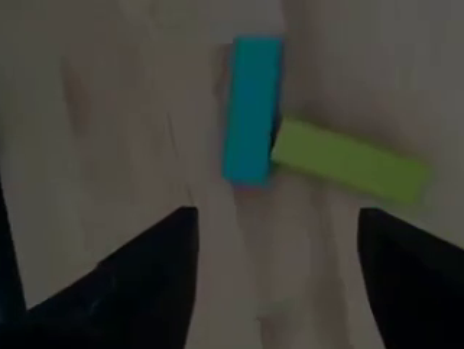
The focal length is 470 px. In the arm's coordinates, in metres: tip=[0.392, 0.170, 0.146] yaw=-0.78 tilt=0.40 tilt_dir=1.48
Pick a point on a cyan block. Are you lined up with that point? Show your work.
Cyan block: pixel (255, 110)
Spot straight below the gripper: (326, 165)
Error right in the picture ≈ -0.037 m
Error up in the picture ≈ 0.028 m
Picture right, in the arm's axes = (cos(yaw), sin(yaw)) = (cos(-0.78), sin(-0.78)) = (0.711, -0.703)
Picture up, in the arm's axes = (-sin(yaw), cos(yaw)) = (0.703, 0.711)
Move = error right × picture right + error up × picture up = -0.037 × (0.711, -0.703) + 0.028 × (0.703, 0.711) = (-0.007, 0.046) m
New position = tip + move = (0.392, 0.170) + (-0.007, 0.046) = (0.385, 0.216) m
Length of the move = √((-0.007)² + 0.046²) = 0.047 m
Lined up (within 0.02 m)? 0.047 ≥ 0.02, so no
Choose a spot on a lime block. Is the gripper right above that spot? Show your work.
Lime block: pixel (350, 161)
Spot straight below the gripper: (326, 165)
Error right in the picture ≈ 0.012 m
Error up in the picture ≈ 0.002 m
Picture right, in the arm's axes = (cos(yaw), sin(yaw)) = (cos(-0.78), sin(-0.78)) = (0.711, -0.703)
Picture up, in the arm's axes = (-sin(yaw), cos(yaw)) = (0.703, 0.711)
Move = error right × picture right + error up × picture up = 0.012 × (0.711, -0.703) + 0.002 × (0.703, 0.711) = (0.010, -0.007) m
New position = tip + move = (0.392, 0.170) + (0.010, -0.007) = (0.402, 0.163) m
Length of the move = √(0.010² + (-0.007)²) = 0.012 m
Lined up (within 0.02 m)? 0.012 < 0.02, so yes
